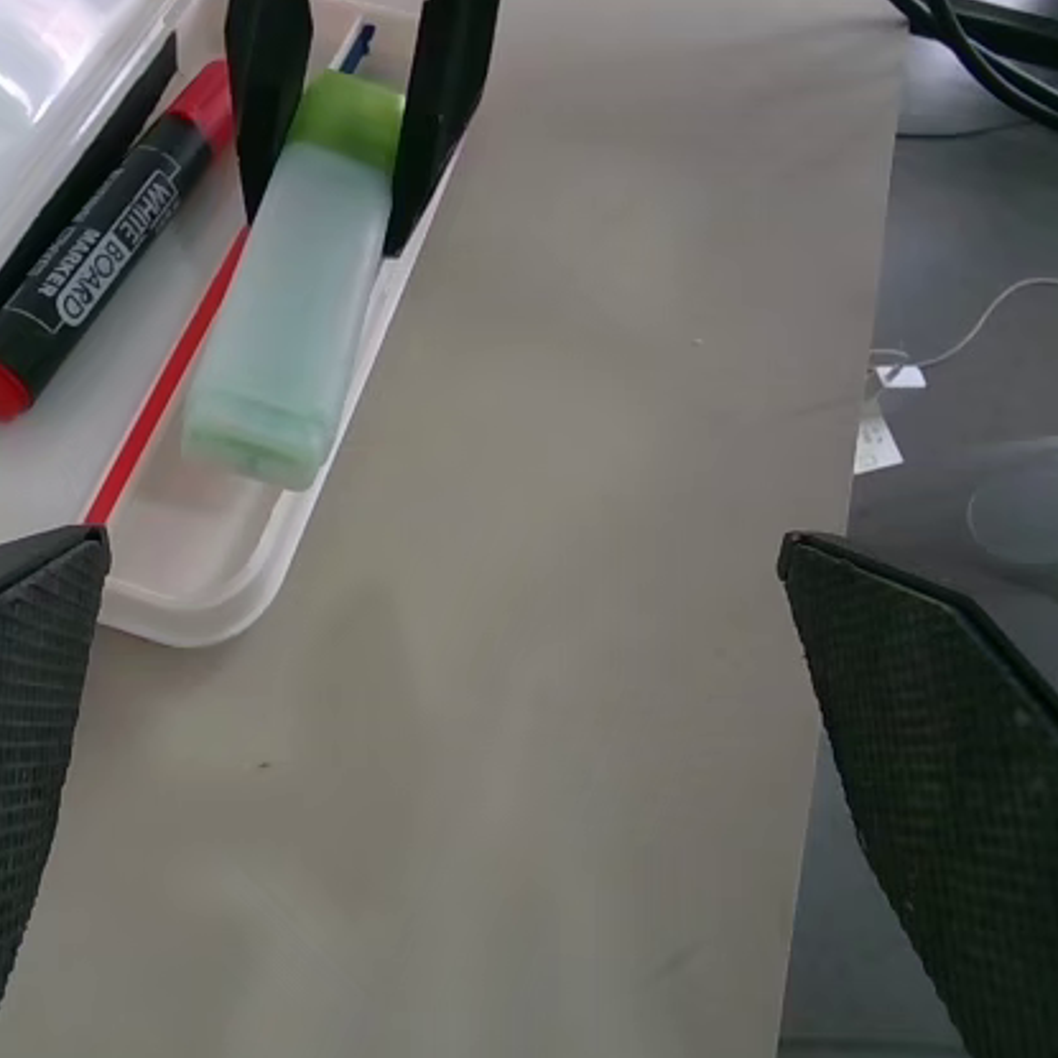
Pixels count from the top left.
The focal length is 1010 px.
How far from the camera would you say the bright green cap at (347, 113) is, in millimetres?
About 202 millimetres
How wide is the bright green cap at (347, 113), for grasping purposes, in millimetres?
About 22 millimetres
